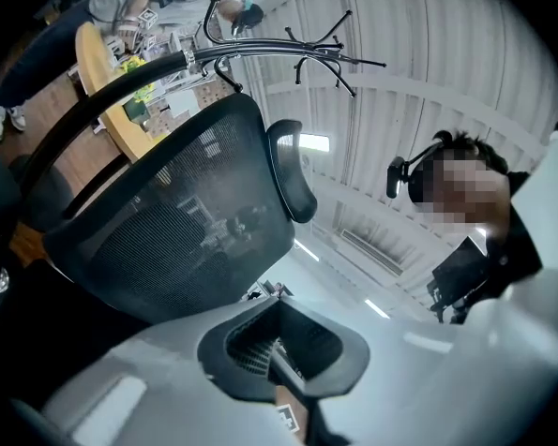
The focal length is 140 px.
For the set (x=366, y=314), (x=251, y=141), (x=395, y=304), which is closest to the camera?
(x=251, y=141)

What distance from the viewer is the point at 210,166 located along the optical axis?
0.25m

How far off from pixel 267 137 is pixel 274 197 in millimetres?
164

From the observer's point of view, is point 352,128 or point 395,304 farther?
point 395,304

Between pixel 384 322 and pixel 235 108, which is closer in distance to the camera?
pixel 235 108

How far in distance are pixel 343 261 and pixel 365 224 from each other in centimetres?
104.9

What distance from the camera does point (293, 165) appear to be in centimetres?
41.0

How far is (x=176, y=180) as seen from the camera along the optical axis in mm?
205

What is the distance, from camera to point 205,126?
0.21m

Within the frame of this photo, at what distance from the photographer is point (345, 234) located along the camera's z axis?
2481mm

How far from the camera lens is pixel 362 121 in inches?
53.82

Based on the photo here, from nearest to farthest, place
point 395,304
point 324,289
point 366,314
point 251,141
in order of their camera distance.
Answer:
point 251,141 < point 395,304 < point 366,314 < point 324,289

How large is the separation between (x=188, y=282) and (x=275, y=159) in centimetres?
36.7

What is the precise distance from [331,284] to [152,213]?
13.536 ft

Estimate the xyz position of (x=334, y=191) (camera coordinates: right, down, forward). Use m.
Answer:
(0.906, -0.515, 2.214)

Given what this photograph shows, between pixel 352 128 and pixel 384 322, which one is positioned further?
pixel 384 322

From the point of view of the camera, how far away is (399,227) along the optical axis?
1581 mm

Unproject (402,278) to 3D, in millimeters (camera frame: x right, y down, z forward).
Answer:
(2270, 1015, 2019)

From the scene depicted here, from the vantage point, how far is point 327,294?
351.5 cm

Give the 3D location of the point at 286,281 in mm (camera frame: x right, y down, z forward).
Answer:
(206, 1588, 3664)

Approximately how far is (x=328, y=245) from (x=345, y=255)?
19.34 inches

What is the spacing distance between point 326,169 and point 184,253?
2.42 metres

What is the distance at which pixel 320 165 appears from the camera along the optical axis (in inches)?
90.02
